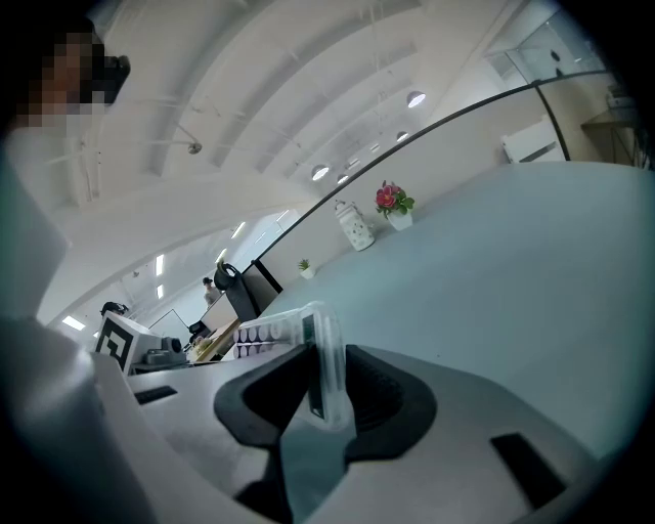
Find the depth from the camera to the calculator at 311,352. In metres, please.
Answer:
~0.101 metres
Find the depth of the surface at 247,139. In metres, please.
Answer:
~2.572 metres
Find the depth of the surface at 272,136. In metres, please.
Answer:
~2.942 metres
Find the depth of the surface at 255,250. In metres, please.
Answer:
~5.504 metres
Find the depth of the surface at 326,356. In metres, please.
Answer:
~0.100 metres
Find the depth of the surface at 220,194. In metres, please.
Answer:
~2.669 metres
